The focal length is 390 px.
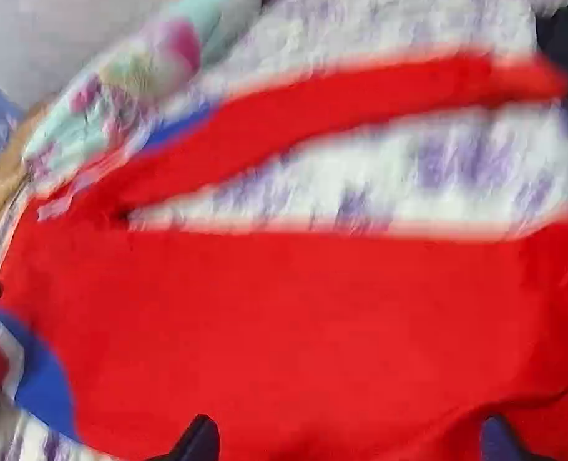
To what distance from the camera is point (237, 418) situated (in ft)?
0.482

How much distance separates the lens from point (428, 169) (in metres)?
0.201

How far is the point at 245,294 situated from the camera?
0.192 m

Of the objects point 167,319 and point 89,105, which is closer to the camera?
point 167,319

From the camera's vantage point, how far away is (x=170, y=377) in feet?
0.592

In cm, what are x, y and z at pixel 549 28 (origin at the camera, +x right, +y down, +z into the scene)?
(21.5, -19.8, 24.7)

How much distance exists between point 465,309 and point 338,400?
0.196 feet

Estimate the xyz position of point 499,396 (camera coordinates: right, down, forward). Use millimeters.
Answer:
(66, 49, 96)

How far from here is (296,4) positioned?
0.626 meters

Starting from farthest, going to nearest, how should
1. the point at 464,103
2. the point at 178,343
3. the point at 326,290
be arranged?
the point at 464,103 → the point at 178,343 → the point at 326,290

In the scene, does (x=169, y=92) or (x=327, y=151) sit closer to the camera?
(x=327, y=151)

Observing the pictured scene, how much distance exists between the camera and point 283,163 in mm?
269

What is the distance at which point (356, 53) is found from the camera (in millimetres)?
377

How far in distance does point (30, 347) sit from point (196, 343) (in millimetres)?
199

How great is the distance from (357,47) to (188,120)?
0.205m

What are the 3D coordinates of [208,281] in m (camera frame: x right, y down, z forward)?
(-0.043, 0.027, 0.212)

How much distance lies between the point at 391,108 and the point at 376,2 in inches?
14.02

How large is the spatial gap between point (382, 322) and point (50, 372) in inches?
9.53

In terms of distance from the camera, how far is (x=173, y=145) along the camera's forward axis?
0.392m

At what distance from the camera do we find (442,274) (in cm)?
14.8

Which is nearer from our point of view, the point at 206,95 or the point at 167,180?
the point at 167,180

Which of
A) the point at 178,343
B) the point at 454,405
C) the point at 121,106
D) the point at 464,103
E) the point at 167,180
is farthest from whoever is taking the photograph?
the point at 121,106

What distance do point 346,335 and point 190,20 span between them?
2.010 feet
